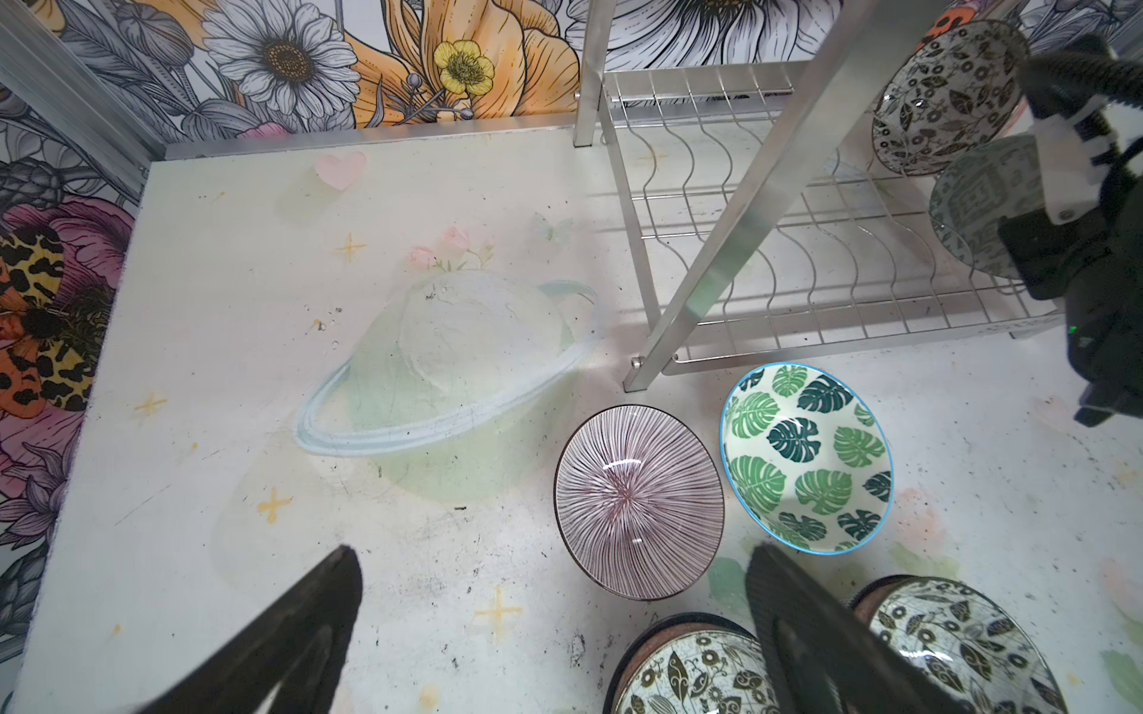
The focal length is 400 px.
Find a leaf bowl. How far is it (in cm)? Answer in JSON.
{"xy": [807, 462], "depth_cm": 32.2}
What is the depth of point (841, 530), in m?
0.273
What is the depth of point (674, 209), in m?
0.420
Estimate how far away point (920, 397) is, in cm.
35.9
